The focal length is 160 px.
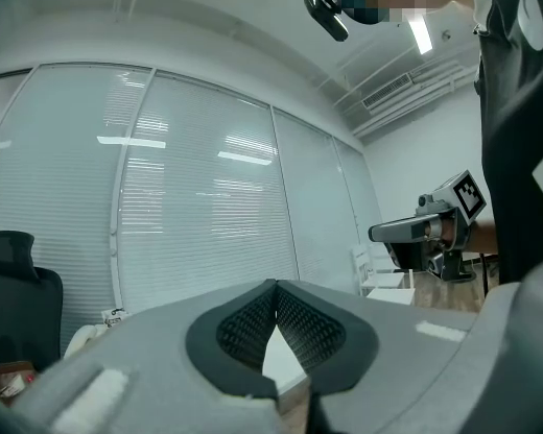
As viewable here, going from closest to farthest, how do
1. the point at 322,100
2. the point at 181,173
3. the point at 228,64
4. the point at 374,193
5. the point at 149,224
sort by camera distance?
the point at 149,224
the point at 181,173
the point at 228,64
the point at 322,100
the point at 374,193

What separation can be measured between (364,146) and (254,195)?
275.0 cm

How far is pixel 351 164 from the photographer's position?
2117mm

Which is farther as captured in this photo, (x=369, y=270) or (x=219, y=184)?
(x=369, y=270)

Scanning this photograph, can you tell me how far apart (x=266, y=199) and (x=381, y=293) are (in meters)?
1.294

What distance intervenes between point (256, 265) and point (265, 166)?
72.9cm

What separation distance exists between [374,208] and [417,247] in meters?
2.524

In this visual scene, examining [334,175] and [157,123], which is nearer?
[157,123]

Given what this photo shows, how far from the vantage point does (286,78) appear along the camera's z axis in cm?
165.5

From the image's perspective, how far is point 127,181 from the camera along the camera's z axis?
2.071 feet

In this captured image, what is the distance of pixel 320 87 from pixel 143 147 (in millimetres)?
2663

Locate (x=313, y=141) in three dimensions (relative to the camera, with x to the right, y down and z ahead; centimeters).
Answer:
(48.6, -86.5, 165.1)

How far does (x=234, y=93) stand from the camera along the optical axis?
1.128 metres

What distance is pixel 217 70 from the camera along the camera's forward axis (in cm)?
105.2

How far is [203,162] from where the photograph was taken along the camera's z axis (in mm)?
901

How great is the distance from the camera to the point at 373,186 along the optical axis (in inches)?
97.27

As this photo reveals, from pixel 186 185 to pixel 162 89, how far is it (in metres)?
0.771

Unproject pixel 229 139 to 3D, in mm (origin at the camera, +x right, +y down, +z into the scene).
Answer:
(-307, -559, 1037)

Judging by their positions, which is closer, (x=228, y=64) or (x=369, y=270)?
(x=228, y=64)

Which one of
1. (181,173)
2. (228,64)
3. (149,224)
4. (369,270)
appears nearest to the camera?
(149,224)

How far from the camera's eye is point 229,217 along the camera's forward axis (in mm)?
943

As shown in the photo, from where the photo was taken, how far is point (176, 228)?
0.761 meters

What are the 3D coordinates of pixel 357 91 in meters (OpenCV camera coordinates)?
(1.507, -2.170, 2.052)
